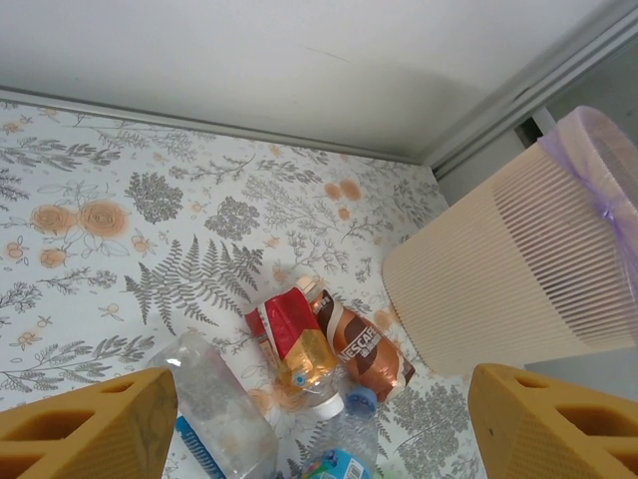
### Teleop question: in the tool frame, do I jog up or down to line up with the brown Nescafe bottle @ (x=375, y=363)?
For pointing at the brown Nescafe bottle @ (x=375, y=363), the required vertical shift in gripper coordinates is down.

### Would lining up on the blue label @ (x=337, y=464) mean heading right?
yes

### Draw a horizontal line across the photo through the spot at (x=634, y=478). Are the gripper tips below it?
No.

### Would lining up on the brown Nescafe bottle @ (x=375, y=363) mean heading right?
yes

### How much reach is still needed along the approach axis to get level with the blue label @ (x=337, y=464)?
The forward offset of the blue label @ (x=337, y=464) from the gripper's fingertips along the tool axis is 14.5 cm.

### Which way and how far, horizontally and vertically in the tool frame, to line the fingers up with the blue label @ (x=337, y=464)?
In the tool frame, pointing the fingers straight at the blue label @ (x=337, y=464) calls for a shift of 1.5 cm right and 23.7 cm down.

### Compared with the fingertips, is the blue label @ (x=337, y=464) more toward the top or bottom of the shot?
The blue label @ (x=337, y=464) is closer to the bottom edge than the fingertips.

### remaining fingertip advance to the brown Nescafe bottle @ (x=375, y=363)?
Along the tool axis, the brown Nescafe bottle @ (x=375, y=363) sits beyond the tool tip by 25.0 cm.

